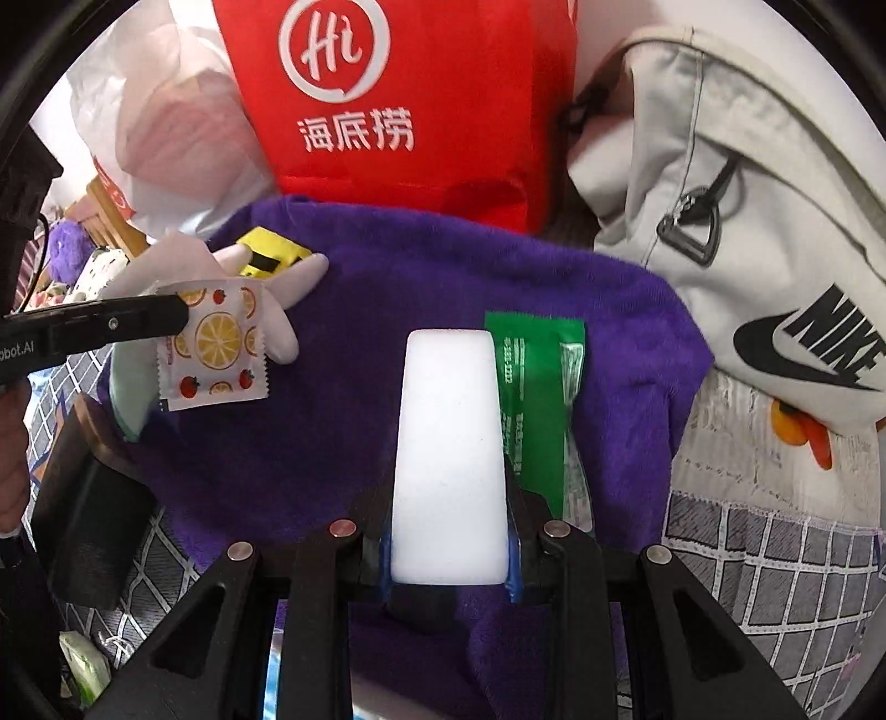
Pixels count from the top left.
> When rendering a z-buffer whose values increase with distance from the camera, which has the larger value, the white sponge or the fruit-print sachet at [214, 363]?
the fruit-print sachet
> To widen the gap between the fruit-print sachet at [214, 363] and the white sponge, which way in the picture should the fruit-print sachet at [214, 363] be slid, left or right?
left
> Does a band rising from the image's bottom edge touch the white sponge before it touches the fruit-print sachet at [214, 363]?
yes
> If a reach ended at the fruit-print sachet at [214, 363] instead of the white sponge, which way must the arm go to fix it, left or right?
right
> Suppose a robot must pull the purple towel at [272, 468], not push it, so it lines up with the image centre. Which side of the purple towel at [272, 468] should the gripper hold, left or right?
right
